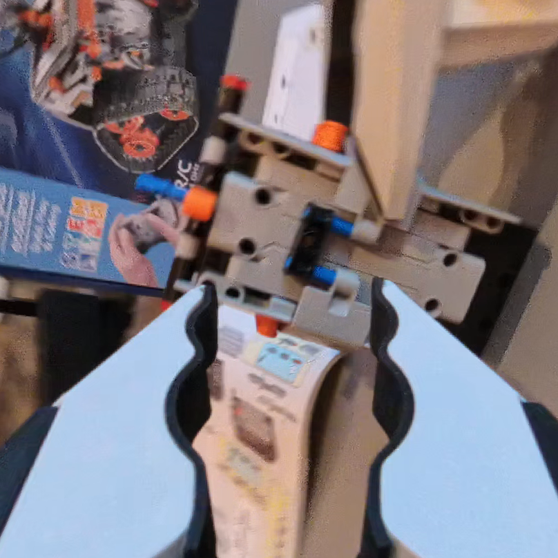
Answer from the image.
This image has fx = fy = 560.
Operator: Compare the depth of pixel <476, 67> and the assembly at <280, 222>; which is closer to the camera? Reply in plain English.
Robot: The assembly at <280, 222> is closest.
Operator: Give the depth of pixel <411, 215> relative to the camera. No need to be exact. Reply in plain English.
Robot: Estimated at 170 mm.
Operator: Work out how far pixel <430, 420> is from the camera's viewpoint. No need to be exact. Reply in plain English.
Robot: 87 mm or so.
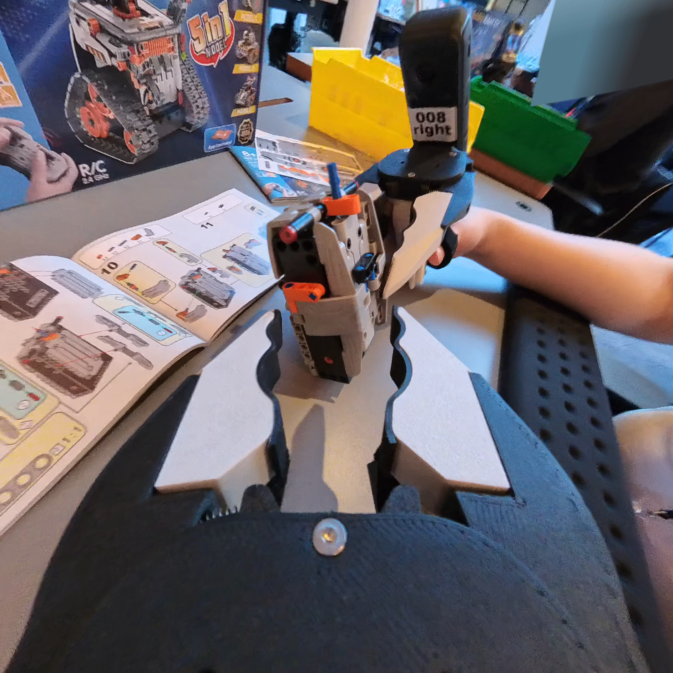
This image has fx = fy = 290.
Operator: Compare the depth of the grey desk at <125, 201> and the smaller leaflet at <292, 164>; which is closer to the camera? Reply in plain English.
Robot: The grey desk is closest.
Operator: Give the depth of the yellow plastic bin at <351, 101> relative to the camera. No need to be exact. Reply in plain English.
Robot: Estimated at 471 mm.
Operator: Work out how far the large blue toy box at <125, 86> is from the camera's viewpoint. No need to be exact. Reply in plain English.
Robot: 246 mm or so.
